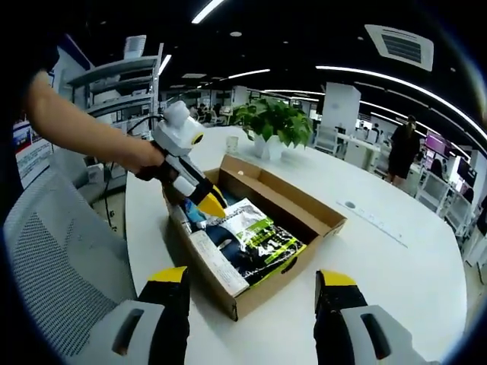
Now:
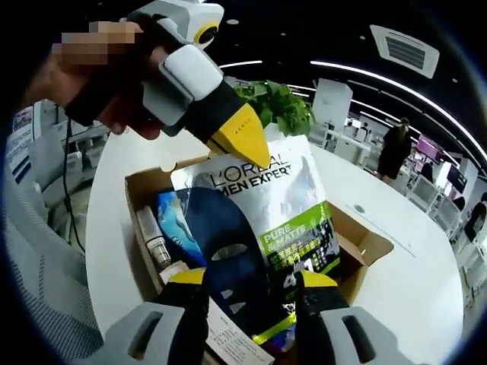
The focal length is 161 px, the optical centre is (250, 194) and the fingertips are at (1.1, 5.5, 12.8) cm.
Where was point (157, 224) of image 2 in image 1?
[185, 215]
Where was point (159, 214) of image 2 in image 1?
[186, 208]
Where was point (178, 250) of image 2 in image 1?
[198, 228]
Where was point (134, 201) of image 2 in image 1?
[168, 201]
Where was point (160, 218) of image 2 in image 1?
[187, 211]
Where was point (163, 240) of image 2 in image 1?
[188, 224]
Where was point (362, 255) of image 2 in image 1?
[326, 229]
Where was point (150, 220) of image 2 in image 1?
[180, 213]
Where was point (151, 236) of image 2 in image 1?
[182, 221]
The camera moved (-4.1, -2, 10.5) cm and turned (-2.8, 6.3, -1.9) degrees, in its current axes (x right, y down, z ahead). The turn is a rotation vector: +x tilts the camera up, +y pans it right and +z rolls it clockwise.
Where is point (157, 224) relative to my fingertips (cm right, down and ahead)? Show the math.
Match in image 1: (185, 215)
Lens distortion: too large to triangulate
Depth by eye ≈ 20.5 cm
Right of the camera ≈ -13.7 cm
Down from the camera ≈ 4.4 cm
Offset = (right, down, depth) - fingertips = (-13.7, 4.4, 20.5) - (1.1, 5.5, 12.8) = (-14.8, -1.1, 7.7) cm
Between the fingers? no
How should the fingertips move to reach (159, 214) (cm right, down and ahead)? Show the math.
Match in image 1: (186, 208)
Lens distortion: significant, but it mostly cancels in the depth
With the camera's turn undone = (186, 208) rotated by (2.8, -6.3, 1.9) degrees = (164, 198)
Parallax in y = 198 - 214 = -16 px
Pixels from centre = 198 - 194 = 4 px
Depth = (focal length × move down - pixels from centre × move ahead) / parallax = (161 × (-2) - 4 × 10.5) / (-16) = (-322 - 42) / (-16) = -364 / (-16) = 22.8 cm
Right of the camera ≈ -14.6 cm
Down from the camera ≈ 3.1 cm
Offset = (right, down, depth) - fingertips = (-14.6, 3.1, 22.8) - (1.1, 5.5, 12.8) = (-15.7, -2.4, 10.0) cm
Between the fingers? no
